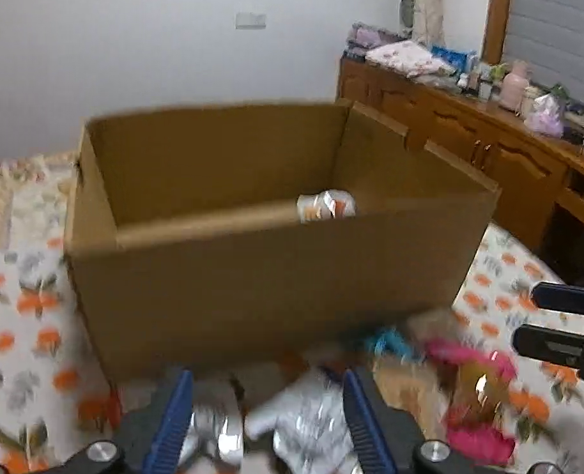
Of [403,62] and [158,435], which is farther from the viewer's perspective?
[403,62]

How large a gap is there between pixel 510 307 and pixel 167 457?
1.267 feet

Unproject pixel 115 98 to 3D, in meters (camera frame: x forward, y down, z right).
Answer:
(1.852, -0.761, -0.919)

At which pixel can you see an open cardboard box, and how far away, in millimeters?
[273, 285], 231 millimeters

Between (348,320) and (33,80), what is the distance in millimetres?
2059

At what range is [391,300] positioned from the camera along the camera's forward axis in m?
0.30

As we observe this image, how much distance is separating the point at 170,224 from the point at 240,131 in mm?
128

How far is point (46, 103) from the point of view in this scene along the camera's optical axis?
1676 mm

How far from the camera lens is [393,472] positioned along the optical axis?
69 mm

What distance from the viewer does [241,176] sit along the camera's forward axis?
446mm

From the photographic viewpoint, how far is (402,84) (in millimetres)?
1863

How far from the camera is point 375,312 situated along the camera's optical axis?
0.980 feet

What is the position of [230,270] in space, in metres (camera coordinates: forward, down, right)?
(0.210, 0.018, -0.033)

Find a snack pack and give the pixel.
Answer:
[328, 206]

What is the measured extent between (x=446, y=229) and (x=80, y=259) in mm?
240

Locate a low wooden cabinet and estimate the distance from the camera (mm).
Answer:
(496, 150), 1423 mm

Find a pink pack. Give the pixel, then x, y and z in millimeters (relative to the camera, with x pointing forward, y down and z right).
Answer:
(472, 413), at (222, 114, 122)

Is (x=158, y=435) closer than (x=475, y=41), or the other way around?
(x=158, y=435)

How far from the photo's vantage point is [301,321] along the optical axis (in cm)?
26.4

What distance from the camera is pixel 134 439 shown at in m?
0.07

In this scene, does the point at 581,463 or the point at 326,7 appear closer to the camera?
the point at 581,463
